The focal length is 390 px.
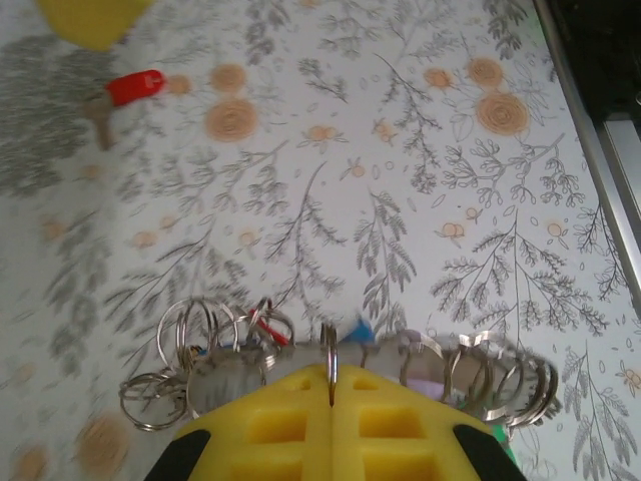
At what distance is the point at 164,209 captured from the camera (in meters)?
0.262

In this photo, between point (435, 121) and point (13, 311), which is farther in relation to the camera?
point (435, 121)

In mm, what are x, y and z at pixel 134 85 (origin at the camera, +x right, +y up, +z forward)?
(-143, 117, 292)

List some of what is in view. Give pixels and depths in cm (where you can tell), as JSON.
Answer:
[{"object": "keys", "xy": [128, 90], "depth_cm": 29.1}, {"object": "metal rail", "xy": [590, 159], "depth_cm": 27.6}, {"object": "keyring", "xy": [331, 356]}]

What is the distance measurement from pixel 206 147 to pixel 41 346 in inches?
6.39

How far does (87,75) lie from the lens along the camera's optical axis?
0.306 m

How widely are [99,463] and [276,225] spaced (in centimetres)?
16.5

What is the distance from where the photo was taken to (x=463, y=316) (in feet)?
0.771

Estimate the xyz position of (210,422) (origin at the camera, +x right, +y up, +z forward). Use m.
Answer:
(-0.019, -0.031, 0.066)

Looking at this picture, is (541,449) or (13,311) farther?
(13,311)

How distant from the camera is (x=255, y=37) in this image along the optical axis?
0.320m

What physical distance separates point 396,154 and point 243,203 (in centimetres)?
11.2

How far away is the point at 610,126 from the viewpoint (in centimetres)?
28.6

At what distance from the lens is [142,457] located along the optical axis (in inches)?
8.17

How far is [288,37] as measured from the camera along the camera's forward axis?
320 mm

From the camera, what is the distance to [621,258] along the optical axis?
0.814 ft

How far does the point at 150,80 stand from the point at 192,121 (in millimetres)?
48
